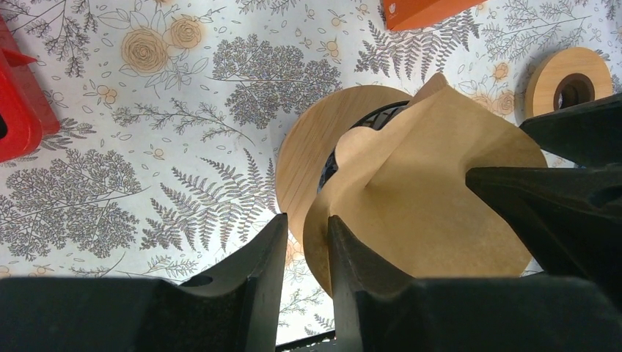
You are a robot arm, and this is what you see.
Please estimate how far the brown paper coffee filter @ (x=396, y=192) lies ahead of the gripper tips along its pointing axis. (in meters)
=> 0.028 meters
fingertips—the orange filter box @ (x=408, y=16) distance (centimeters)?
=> 24.3 centimeters
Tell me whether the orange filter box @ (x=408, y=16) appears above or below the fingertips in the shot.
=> above
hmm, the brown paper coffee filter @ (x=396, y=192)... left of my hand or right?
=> right
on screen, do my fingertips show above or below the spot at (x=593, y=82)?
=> below
